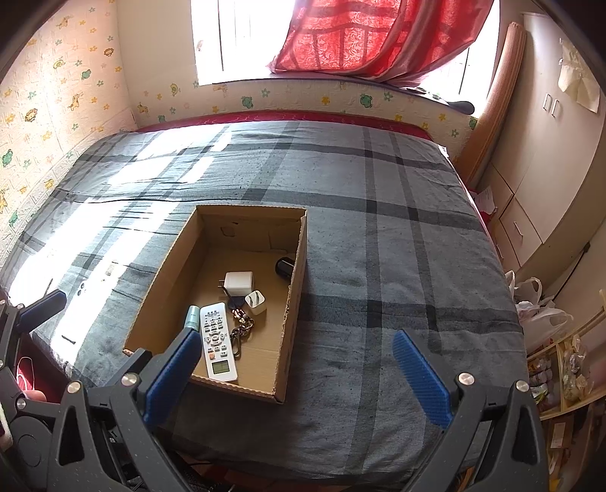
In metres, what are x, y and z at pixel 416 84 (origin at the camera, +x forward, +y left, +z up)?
(0.918, -0.679, 1.027)

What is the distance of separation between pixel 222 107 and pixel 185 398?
60.23 inches

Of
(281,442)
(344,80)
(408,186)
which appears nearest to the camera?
(281,442)

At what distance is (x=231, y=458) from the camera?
0.24 meters

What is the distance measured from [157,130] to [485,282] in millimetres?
1821

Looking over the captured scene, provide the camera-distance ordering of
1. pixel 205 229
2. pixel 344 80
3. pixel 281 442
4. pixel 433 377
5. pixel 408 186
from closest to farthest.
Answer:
pixel 433 377 < pixel 281 442 < pixel 205 229 < pixel 408 186 < pixel 344 80

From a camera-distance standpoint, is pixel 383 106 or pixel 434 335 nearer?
pixel 434 335

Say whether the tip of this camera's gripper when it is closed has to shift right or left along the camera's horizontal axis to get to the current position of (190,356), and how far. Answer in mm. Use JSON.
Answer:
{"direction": "left", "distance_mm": 53}

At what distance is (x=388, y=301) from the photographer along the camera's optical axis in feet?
1.31

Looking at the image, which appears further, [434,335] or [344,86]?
[344,86]

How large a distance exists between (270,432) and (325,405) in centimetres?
9.1

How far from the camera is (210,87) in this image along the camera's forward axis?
3.518 ft

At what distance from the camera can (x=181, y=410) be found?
10.95 inches

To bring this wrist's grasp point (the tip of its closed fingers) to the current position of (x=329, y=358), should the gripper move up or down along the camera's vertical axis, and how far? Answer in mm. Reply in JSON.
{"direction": "down", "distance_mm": 114}

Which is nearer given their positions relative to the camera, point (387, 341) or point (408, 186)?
point (387, 341)

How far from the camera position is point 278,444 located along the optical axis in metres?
0.26

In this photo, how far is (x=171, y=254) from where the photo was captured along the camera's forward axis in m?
0.34

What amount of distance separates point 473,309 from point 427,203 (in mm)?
339

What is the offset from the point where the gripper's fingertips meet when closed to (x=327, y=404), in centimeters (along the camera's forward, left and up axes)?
(16.6, -4.1, -17.1)

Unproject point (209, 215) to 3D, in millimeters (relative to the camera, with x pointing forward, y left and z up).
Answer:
(423, 173, 92)

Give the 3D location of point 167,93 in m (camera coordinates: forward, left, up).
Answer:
(1.086, 0.893, 1.158)

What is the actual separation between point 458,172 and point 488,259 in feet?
3.65

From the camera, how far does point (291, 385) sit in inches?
12.41

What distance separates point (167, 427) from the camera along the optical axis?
0.26 meters

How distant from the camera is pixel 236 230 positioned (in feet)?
1.46

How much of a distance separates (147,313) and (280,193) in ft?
1.45

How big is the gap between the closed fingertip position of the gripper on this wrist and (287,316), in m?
0.15
